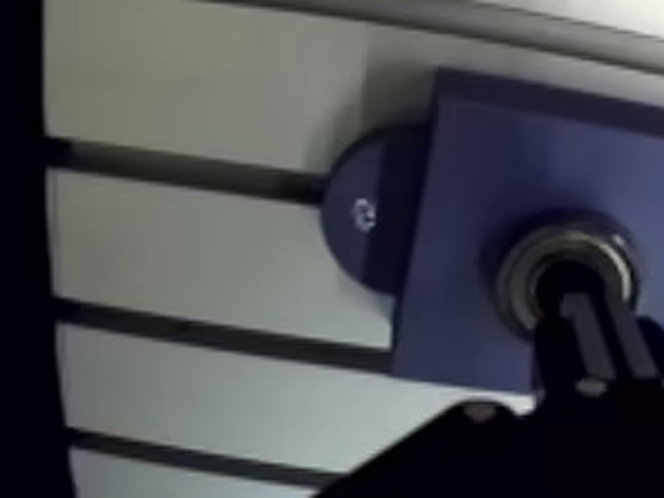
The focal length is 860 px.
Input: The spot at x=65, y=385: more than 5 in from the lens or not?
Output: yes
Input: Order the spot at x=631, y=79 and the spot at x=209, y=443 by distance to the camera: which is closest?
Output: the spot at x=631, y=79
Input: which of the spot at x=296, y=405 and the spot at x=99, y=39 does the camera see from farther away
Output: the spot at x=296, y=405
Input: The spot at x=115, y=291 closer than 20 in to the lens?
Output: yes
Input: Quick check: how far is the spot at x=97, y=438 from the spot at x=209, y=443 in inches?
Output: 1.6 in
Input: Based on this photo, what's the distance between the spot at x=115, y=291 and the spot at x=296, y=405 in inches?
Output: 2.5 in
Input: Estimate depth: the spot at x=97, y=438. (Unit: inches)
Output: 10.8 in
